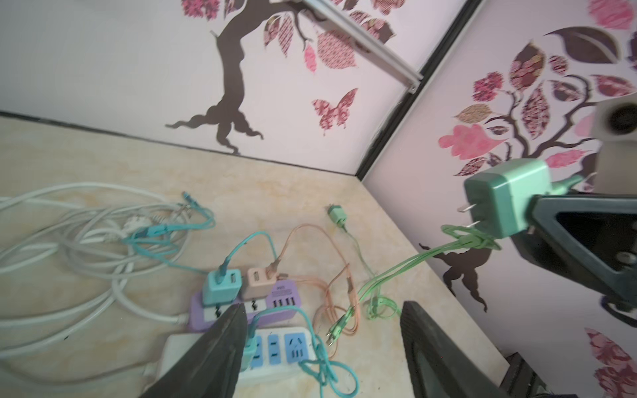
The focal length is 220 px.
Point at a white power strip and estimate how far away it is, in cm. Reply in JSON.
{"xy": [284, 344], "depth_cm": 30.8}
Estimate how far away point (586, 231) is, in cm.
15.6
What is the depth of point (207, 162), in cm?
56.3
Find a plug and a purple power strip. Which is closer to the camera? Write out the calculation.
Plug: pixel (257, 288), depth ≈ 30.5 cm
Purple power strip: pixel (284, 296), depth ≈ 36.0 cm
Comparison: 30.5 < 36.0
Answer: plug
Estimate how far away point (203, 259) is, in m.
0.372
